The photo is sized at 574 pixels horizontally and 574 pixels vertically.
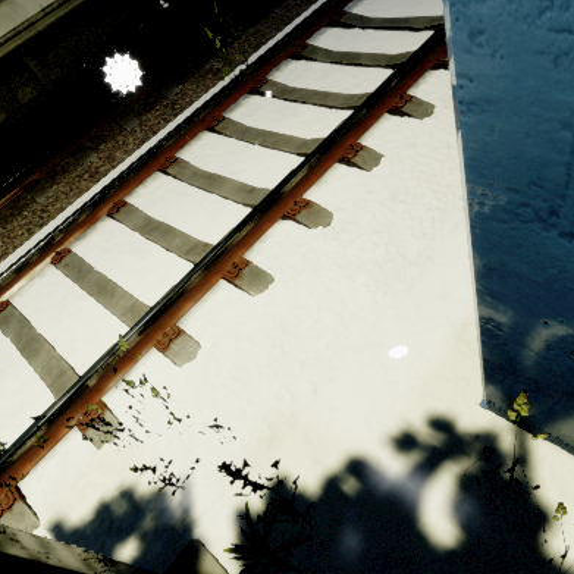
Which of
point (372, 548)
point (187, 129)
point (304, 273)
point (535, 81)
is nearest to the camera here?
point (535, 81)

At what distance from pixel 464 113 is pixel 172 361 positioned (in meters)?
2.76

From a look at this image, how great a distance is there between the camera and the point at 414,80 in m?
4.69

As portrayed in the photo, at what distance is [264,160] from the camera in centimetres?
494

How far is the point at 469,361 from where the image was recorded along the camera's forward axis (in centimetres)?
281

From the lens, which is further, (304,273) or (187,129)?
(187,129)

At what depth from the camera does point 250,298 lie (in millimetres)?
3662

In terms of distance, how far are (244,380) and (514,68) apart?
2554mm

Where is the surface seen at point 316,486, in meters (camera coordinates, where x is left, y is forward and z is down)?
(-0.17, 2.64, 1.17)

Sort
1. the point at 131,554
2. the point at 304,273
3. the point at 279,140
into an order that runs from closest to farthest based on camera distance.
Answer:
the point at 131,554
the point at 304,273
the point at 279,140

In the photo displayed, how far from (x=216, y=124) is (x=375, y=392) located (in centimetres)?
395

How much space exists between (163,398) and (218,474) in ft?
1.96

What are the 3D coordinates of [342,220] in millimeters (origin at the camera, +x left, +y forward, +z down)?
(-469, 3897, -528)

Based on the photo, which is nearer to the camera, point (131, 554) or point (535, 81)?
point (535, 81)

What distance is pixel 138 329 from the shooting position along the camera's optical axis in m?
3.54

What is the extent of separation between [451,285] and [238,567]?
2228 millimetres

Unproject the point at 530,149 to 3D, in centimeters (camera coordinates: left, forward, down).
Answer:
(-64, 123, -36)

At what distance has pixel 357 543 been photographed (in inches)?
92.6

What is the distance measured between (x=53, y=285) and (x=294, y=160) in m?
2.68

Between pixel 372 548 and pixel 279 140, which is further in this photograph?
pixel 279 140

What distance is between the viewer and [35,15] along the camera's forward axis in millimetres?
5907

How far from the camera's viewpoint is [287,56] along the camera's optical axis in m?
6.15

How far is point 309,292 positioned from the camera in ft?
11.6
